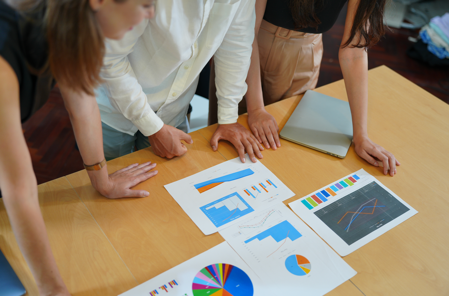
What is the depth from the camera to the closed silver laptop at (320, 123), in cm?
126.1
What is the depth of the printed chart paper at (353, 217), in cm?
97.7
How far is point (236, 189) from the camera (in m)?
0.988
